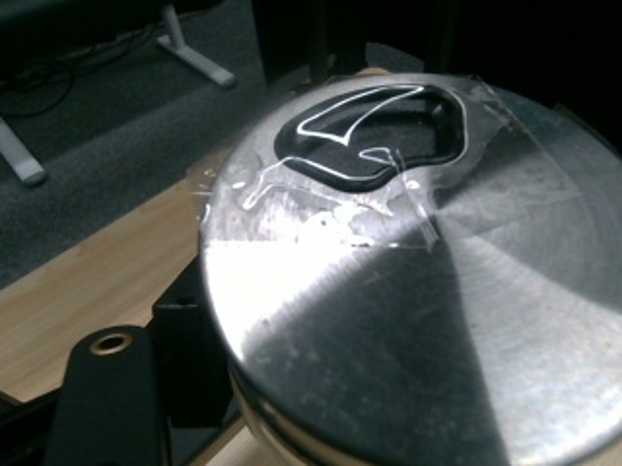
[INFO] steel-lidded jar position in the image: column 446, row 282
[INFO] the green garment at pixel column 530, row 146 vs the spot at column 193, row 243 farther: not in view
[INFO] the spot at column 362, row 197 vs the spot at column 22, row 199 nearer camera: the spot at column 362, row 197
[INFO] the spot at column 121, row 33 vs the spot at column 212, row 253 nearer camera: the spot at column 212, row 253
